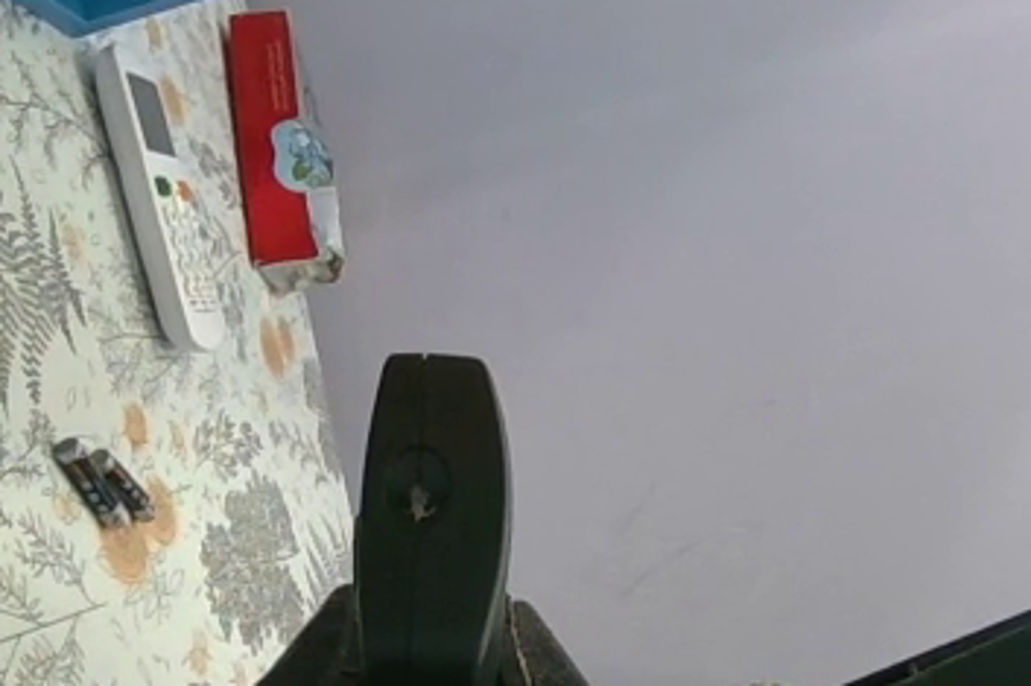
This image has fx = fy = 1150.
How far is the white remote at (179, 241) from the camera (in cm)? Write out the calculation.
Actual size ~ 14.5 cm
Opposite edges: (121, 44), (212, 349)
Size in pixels = sqrt((212 - 121)**2 + (349 - 44)**2) = 318 px
Depth = focal length * actual size / size in pixels = 1150 * 14.5 / 318 = 52.4 cm
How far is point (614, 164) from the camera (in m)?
0.85
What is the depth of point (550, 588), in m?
0.85
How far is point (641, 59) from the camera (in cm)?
84.6
